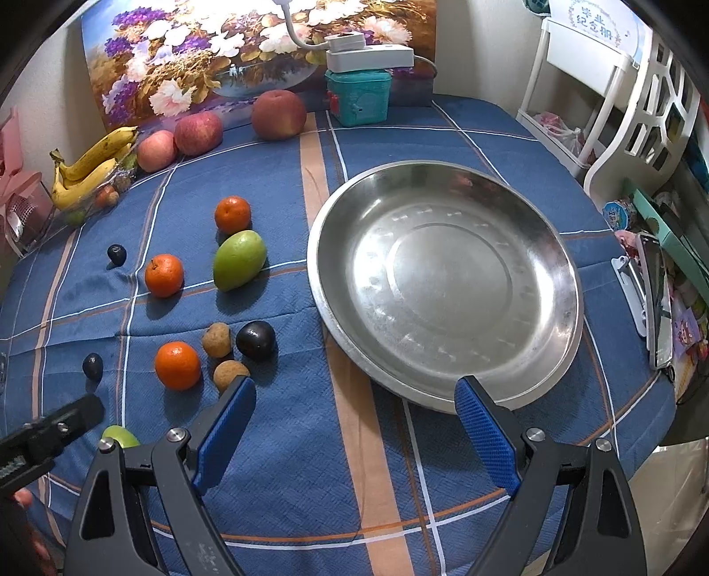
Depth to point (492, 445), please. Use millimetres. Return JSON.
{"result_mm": 70}
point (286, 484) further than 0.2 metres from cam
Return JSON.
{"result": false}
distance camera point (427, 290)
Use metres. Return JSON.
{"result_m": 0.213}
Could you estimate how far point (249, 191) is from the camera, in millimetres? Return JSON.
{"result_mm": 264}
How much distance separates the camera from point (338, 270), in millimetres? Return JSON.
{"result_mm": 207}
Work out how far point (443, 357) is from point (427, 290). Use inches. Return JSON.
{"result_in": 2.2}
